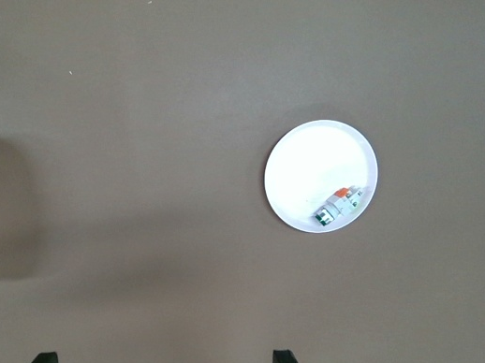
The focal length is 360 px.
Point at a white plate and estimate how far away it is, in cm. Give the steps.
Location: (324, 156)
Opposite edges: (280, 217), (361, 136)
Span in the image = sqrt((361 - 280)^2 + (217 - 136)^2) = 115 px
Real span: about 18.5 cm
Depth = focal length * real span / span in the image = 360 * 18.5 / 115 = 57.9 cm
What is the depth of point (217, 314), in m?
0.67
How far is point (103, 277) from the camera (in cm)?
65.8
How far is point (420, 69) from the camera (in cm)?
57.0
